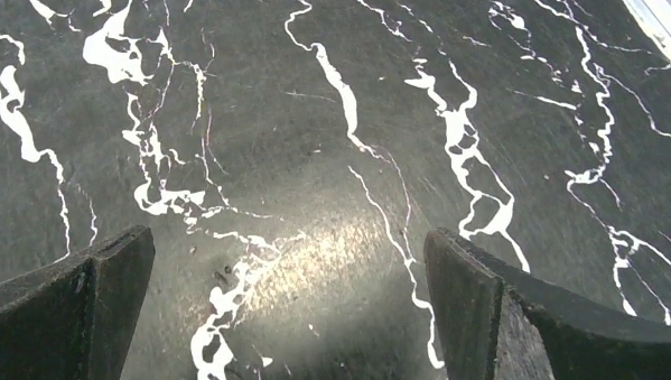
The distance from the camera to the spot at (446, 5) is 24.0 centimeters.
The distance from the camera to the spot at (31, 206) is 20.8 centimeters.
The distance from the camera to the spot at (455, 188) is 21.6 centimeters.
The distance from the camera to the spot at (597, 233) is 21.4 centimeters.
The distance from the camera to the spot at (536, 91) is 23.0 centimeters.
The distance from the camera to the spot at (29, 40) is 22.8 centimeters.
